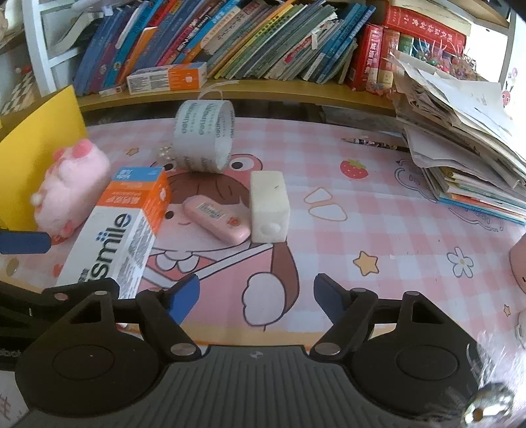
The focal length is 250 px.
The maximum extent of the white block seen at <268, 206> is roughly 6.4 centimetres.
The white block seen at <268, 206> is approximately 3.1 centimetres in width.
